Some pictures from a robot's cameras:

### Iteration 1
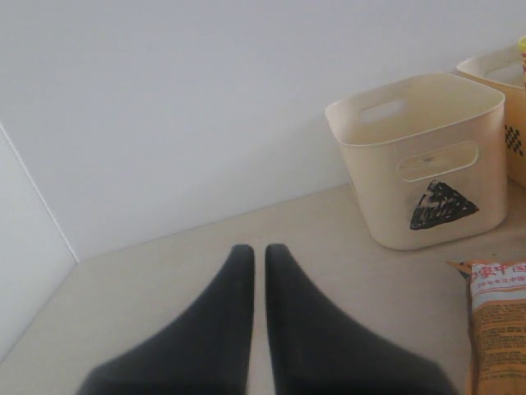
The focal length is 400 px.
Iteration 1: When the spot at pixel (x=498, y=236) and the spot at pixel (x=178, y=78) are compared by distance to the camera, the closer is the spot at pixel (x=498, y=236).
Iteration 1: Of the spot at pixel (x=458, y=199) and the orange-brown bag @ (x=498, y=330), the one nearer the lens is the orange-brown bag @ (x=498, y=330).

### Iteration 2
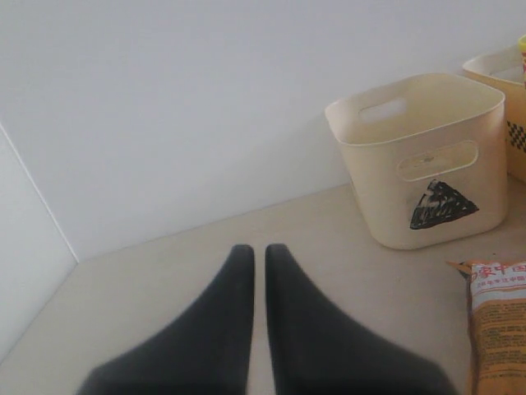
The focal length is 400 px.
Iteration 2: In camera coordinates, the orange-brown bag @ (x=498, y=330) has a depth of 29.7 centimetres.
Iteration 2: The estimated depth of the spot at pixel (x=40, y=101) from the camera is 64.9 centimetres.
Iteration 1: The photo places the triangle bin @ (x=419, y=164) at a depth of 65.1 centimetres.
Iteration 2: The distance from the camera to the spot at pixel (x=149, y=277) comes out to 61.2 centimetres.
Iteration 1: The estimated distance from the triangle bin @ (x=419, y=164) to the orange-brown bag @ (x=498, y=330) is 38.7 centimetres.
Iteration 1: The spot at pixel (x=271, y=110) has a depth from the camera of 64.9 centimetres.
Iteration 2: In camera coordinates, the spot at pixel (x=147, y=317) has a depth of 51.8 centimetres.
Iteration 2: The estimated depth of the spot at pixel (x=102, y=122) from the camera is 66.1 centimetres.
